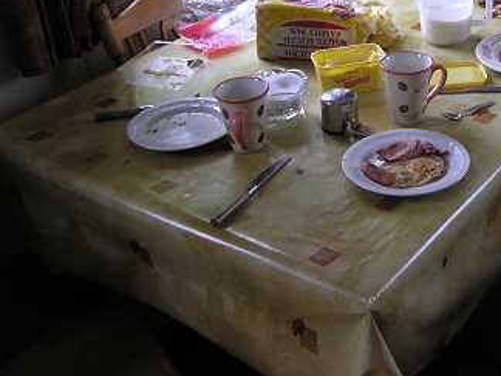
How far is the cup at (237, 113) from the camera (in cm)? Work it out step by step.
Edges: (241, 75), (240, 152)
Physical size across the view ≈ 12.2 cm
Apparent size = sqrt((241 - 240)^2 + (152 - 75)^2) = 77 px
Focal length ≈ 720 px
Distance = focal length * physical size / apparent size = 720 * 12.2 / 77 = 114.1 cm
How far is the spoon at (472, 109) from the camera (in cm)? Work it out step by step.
Edges: (444, 118), (495, 103)
Physical size across the view ≈ 9.0 cm
Apparent size = sqrt((495 - 444)^2 + (118 - 103)^2) = 53 px
Distance = focal length * physical size / apparent size = 720 * 9.0 / 53 = 122.3 cm
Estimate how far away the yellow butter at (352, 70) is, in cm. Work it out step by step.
Edges: (311, 55), (385, 55)
Physical size across the view ≈ 13.5 cm
Apparent size = 385 - 311 = 74 px
Distance = focal length * physical size / apparent size = 720 * 13.5 / 74 = 131.4 cm
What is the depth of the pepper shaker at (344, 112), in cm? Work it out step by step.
Edges: (341, 87), (341, 136)
Physical size across the view ≈ 8.1 cm
Apparent size = 136 - 87 = 49 px
Distance = focal length * physical size / apparent size = 720 * 8.1 / 49 = 119.0 cm
